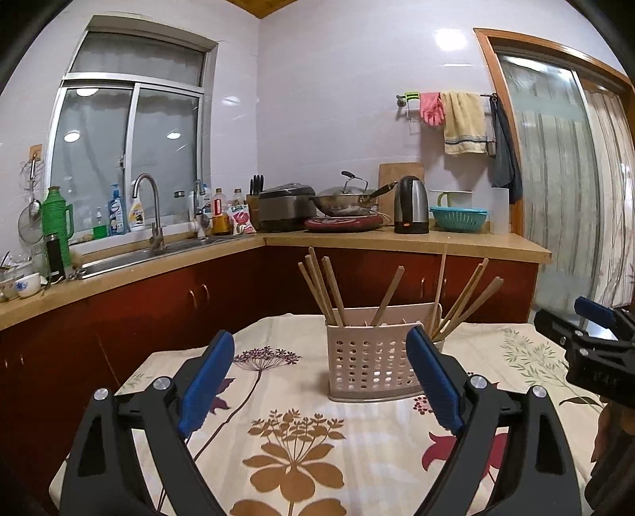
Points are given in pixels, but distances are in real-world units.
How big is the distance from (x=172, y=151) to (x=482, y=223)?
185.5 centimetres

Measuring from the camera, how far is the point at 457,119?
0.903 metres

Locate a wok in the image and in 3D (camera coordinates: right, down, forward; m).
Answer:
(345, 199), at (0.119, -0.303, 1.056)

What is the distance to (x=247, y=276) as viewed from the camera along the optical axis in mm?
1015

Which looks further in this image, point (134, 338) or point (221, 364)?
point (134, 338)

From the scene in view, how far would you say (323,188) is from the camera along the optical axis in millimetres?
1499

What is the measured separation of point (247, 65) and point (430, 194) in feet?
5.802

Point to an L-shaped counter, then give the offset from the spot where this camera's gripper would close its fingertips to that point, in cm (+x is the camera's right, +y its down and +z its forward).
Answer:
(397,238), offset (27.0, -13.2, 67.5)

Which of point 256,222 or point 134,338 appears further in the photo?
point 256,222

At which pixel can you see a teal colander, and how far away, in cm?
(458, 218), 89.9 cm

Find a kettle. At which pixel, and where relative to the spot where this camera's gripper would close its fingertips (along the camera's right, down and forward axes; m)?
(411, 205), offset (0.355, -0.273, 0.738)

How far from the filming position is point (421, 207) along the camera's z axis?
2.882 feet

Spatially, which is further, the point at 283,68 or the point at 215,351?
the point at 283,68

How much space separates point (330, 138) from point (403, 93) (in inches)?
21.76

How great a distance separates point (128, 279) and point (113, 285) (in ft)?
0.182

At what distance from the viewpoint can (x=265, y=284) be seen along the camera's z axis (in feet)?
3.670

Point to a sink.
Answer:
[131,254]

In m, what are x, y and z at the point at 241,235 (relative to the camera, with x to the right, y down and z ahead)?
(-0.384, -0.158, 1.162)

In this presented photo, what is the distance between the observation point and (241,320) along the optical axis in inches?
38.36

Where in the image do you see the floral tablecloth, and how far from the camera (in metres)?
[302,445], 0.272 metres

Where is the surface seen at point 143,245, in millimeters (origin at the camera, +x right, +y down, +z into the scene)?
(-923, -110, 1032)

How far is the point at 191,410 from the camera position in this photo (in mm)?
67

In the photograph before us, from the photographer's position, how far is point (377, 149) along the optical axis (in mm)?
1268
